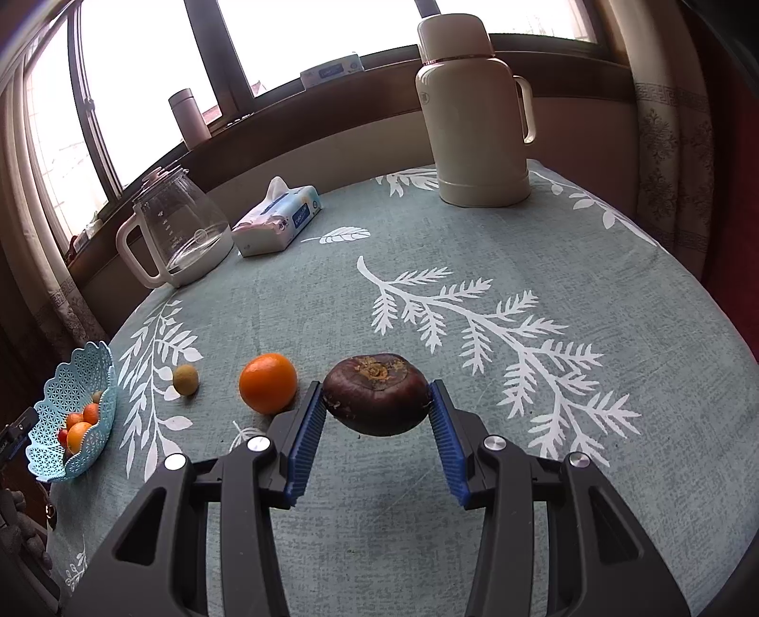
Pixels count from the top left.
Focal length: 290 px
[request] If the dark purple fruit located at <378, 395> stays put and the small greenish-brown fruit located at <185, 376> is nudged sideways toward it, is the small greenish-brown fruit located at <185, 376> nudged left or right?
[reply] Right
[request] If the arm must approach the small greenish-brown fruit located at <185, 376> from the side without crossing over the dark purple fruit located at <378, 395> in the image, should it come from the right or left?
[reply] Left
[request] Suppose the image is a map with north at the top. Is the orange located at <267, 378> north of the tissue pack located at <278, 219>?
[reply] No
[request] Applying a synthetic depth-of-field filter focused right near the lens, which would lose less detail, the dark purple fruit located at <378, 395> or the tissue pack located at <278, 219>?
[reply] The dark purple fruit
